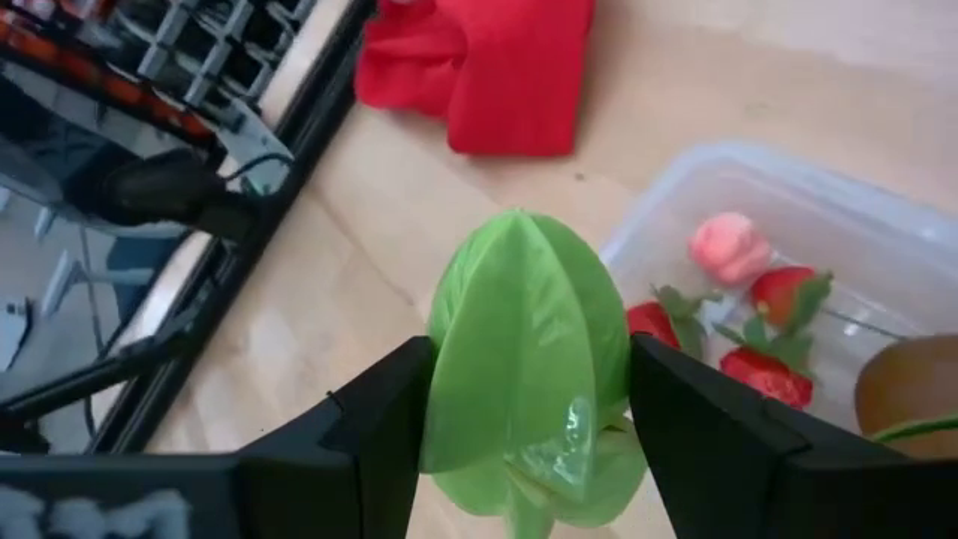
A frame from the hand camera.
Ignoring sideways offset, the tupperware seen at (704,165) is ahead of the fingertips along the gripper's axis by 15.1 cm.
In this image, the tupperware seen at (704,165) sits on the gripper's right.
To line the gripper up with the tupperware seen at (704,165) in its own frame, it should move 10.2 cm to the right and 2.1 cm up.
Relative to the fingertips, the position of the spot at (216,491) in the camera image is lower.
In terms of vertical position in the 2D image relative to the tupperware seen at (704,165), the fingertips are further down.
